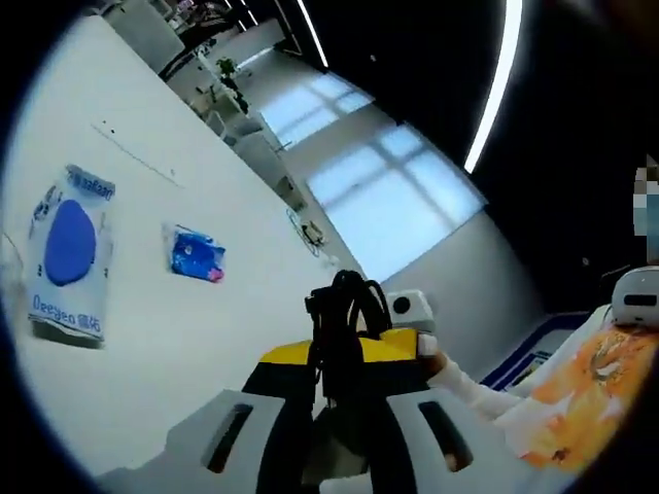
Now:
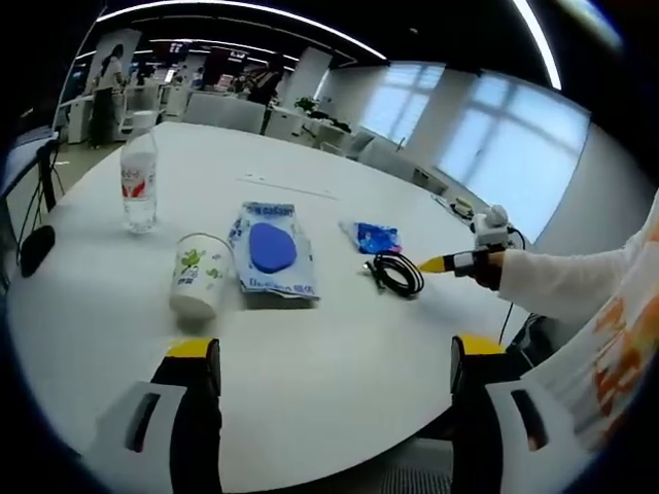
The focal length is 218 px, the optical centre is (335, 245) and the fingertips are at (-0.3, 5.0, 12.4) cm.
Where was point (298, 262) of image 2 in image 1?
[91, 276]
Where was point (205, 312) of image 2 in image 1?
out of view
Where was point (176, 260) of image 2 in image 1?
out of view
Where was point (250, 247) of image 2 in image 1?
[49, 236]
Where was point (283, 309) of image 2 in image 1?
[69, 345]
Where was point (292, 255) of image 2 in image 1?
[89, 262]
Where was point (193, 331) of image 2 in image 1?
out of view
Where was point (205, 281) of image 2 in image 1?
out of view
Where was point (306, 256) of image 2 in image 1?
[101, 269]
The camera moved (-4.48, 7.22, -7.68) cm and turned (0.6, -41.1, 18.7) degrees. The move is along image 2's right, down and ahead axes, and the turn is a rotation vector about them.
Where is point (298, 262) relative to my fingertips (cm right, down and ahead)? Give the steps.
In image 1: (91, 276)
Lens distortion: too large to triangulate
Estimated depth: about 33.0 cm
Right of the camera: about -5.7 cm
Down from the camera: about 2.7 cm
From the fingertips = (right, down, depth) - fingertips = (-5.7, 2.7, 33.0) - (-0.3, 5.0, 12.4) = (-5.4, -2.3, 20.6) cm
Would closing now pinch that exact spot? no
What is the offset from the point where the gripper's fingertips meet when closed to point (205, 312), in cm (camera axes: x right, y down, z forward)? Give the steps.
In image 1: out of view, so can't triangulate
Estimated depth: about 17.6 cm
Right of the camera: about -12.6 cm
Down from the camera: about 6.5 cm
From the fingertips = (right, down, depth) - fingertips = (-12.6, 6.5, 17.6) - (-0.3, 5.0, 12.4) = (-12.3, 1.5, 5.2) cm
Would closing now pinch that exact spot? no
